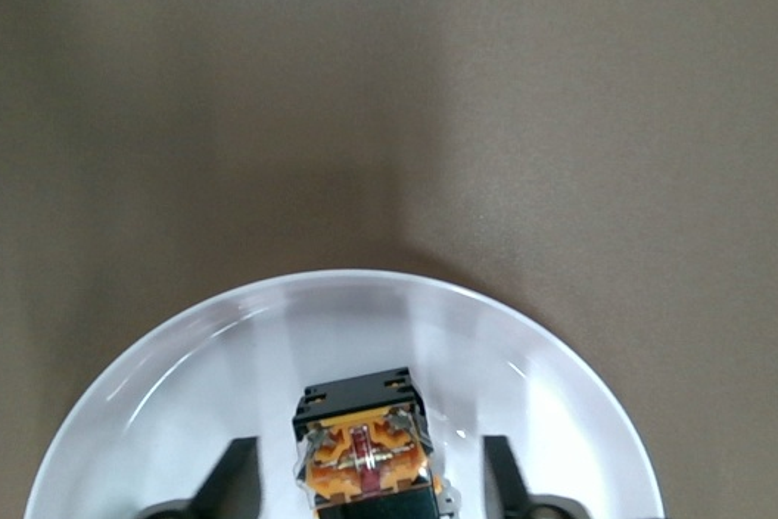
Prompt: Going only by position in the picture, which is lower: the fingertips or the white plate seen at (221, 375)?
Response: the fingertips

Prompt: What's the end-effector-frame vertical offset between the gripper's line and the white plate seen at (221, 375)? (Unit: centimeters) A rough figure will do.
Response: up: 2 centimeters

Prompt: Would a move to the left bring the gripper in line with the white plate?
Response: yes

